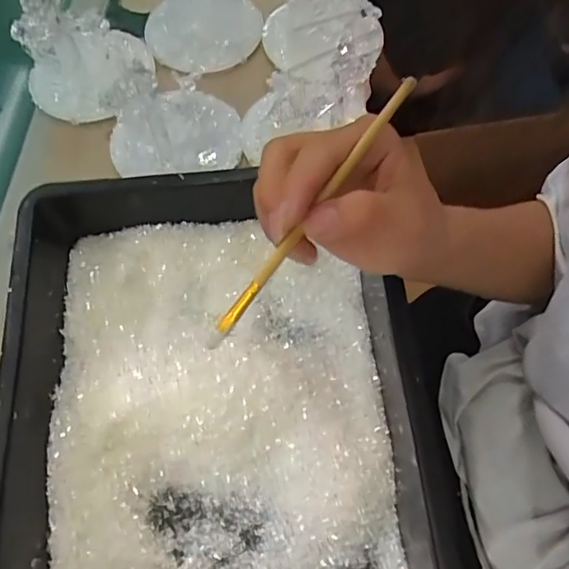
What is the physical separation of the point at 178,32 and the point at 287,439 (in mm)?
456

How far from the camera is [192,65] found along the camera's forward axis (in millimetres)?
533

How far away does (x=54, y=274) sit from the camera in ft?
1.317

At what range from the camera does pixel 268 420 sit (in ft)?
1.220

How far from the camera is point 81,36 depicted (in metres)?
0.460

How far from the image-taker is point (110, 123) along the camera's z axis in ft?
1.687

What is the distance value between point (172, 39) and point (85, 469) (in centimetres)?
45.6

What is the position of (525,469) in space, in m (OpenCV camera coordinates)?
(0.207, 0.158, 0.436)

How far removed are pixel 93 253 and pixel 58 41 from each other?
203 millimetres

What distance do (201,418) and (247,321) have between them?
9.5 cm

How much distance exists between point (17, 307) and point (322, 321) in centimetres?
22.8

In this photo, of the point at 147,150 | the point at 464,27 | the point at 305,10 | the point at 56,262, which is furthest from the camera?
the point at 464,27

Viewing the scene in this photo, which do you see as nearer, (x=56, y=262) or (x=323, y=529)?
(x=323, y=529)

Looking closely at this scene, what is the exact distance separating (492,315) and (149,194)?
1.187ft

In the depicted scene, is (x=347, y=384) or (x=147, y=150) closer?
(x=347, y=384)

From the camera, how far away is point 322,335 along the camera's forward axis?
0.421m

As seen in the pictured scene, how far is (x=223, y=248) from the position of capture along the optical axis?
1.387 ft

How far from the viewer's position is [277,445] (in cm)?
37.3

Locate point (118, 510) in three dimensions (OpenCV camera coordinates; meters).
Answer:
(-0.117, 0.159, 0.359)

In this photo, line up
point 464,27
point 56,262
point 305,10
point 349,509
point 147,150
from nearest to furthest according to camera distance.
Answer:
point 349,509 → point 56,262 → point 147,150 → point 305,10 → point 464,27

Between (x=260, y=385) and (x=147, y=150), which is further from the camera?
(x=147, y=150)

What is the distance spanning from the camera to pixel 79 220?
0.406 meters

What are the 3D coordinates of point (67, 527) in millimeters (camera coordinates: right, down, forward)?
(-148, 166, 347)
